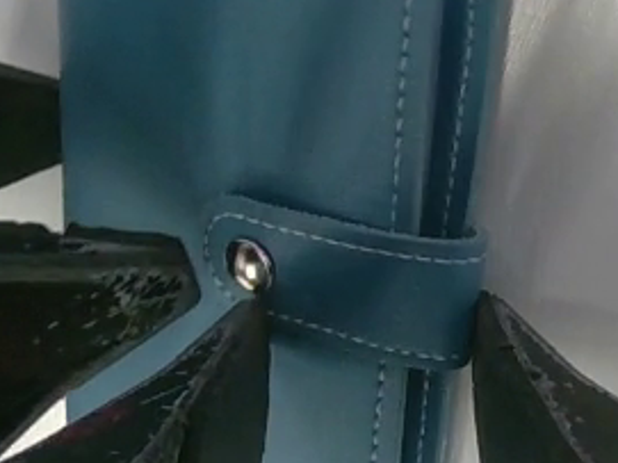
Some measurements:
What's the depth of the closing strap at 352,270 in this frame (centimetres)?
It's 14.0 cm away.

I'm trying to tell which is farther from the camera, the spot at 612,427 or the spot at 261,14.
The more distant is the spot at 261,14.

If you stretched a string from the spot at 397,238 straight to the closing strap at 352,270, how long would it be (centimetres)?
Close to 1.0 cm.

Is the distance from the camera to the spot at 470,78 greater than the distance to the spot at 124,90?
No.

How far away does the spot at 505,94 sit from the point where this was shot (centimetres)?
Roughly 13.8 cm from the viewpoint.

From where this photo was taken, how far away is the spot at 397,238 (centimetres)?
About 13.6 cm from the camera.

Distance from camera to the spot at 217,174: does it exceed 8 cm?
Yes.

